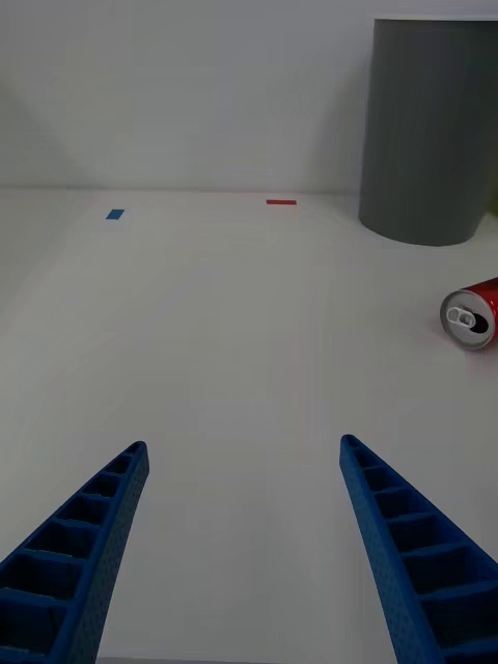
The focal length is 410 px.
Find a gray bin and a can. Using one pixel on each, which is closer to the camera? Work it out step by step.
Gray bin: at (427, 130), depth ≈ 43.2 cm
Can: at (471, 314), depth ≈ 34.1 cm
Depths: 34.1 < 43.2
Closer to the camera: can
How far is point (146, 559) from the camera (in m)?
0.215
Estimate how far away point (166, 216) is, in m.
0.576
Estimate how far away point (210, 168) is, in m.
0.636
